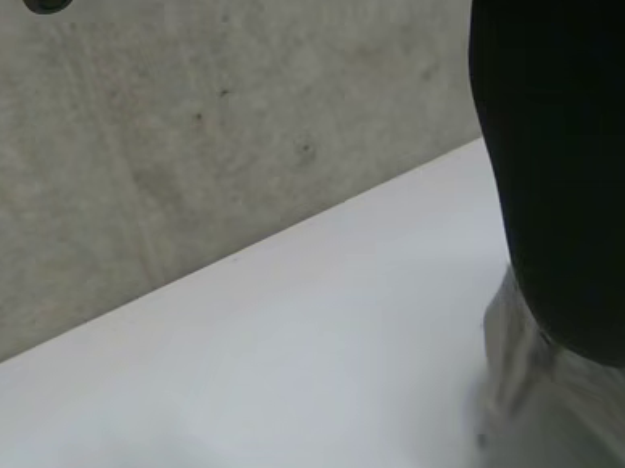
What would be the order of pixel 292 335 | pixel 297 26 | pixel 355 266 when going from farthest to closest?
pixel 297 26, pixel 355 266, pixel 292 335

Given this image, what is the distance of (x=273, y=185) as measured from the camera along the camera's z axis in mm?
715

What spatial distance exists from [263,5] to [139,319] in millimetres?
361

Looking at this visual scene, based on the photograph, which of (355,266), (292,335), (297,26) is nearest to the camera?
(292,335)

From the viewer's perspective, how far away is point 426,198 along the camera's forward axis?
0.70 meters

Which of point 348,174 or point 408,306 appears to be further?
point 348,174

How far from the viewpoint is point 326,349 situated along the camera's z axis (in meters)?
0.45

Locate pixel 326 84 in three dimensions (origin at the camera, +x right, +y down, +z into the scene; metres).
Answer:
(0.015, -0.175, 0.736)

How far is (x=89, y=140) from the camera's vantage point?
1.966 feet

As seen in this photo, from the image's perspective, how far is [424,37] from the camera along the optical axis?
2.642ft

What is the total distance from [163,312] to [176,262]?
8.9 centimetres

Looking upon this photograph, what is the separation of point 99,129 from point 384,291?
1.043ft

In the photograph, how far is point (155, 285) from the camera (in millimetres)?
655

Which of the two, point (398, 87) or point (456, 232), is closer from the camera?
point (456, 232)

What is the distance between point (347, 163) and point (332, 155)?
0.076 feet

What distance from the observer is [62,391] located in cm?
49.0

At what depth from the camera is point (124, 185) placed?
624 millimetres

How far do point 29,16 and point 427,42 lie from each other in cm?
48.2

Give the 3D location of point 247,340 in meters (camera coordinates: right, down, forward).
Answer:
(-0.051, 0.082, 0.493)

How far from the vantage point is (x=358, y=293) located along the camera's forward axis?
1.723 feet

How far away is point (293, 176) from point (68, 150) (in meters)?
0.26

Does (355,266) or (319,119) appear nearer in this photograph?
(355,266)

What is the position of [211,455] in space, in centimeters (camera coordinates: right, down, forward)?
(-5.9, 13.0, 37.0)
